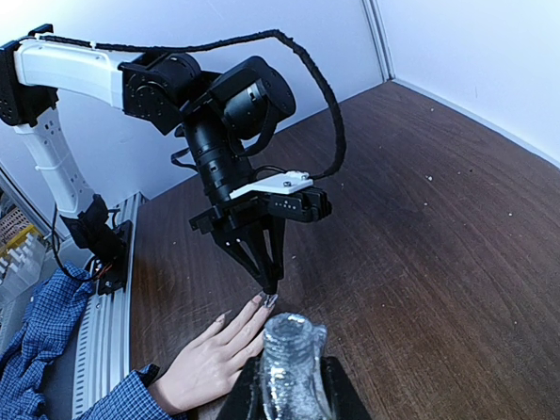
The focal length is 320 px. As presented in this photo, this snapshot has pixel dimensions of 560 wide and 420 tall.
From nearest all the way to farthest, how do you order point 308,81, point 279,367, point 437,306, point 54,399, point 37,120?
point 279,367
point 437,306
point 37,120
point 54,399
point 308,81

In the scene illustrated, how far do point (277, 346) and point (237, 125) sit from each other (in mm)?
259

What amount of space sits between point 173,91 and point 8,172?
68.8 centimetres

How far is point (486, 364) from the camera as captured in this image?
0.801ft

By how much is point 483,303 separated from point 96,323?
586 mm

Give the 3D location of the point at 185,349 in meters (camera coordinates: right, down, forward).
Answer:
(-0.116, 0.172, 0.357)

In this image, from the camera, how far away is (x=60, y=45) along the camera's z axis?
0.271m

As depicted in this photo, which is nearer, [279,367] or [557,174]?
[279,367]

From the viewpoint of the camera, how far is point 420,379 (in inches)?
10.44

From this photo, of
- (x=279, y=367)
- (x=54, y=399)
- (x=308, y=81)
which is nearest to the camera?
(x=279, y=367)

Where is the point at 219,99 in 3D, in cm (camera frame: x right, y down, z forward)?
(-5.9, -10.7, 29.4)

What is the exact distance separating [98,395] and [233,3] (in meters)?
0.775

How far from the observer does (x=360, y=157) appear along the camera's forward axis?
0.549 m

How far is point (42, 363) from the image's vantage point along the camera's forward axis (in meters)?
0.413

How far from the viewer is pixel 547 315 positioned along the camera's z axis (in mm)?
244

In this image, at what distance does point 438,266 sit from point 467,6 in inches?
17.35

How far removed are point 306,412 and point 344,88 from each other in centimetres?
81.4

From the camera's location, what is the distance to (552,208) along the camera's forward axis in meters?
0.322

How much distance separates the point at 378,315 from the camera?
334 millimetres

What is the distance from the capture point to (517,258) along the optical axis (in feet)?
0.998

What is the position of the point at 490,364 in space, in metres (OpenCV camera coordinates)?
(0.207, 0.155, 0.242)

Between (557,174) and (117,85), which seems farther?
(557,174)

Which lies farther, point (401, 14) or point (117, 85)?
point (401, 14)
